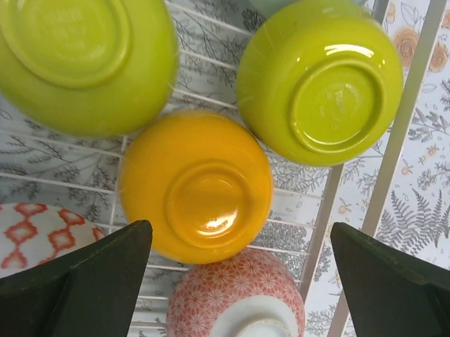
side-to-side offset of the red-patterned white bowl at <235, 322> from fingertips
0.4 centimetres to the left

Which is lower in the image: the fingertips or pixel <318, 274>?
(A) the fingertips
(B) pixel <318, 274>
B

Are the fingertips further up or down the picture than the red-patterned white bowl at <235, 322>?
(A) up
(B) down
A

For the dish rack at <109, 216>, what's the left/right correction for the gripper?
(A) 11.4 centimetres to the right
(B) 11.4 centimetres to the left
B

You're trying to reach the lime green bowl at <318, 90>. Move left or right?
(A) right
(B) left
A

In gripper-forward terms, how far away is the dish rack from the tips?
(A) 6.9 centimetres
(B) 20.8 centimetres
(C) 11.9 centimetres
A

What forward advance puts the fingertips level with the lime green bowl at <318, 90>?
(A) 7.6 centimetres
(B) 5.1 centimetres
A

